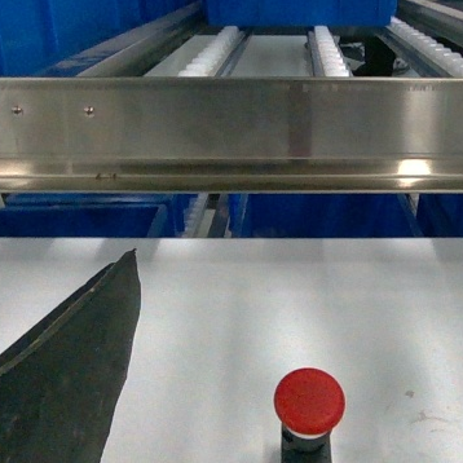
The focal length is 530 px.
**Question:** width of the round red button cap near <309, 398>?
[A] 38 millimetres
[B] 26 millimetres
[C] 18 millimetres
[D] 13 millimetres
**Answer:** A

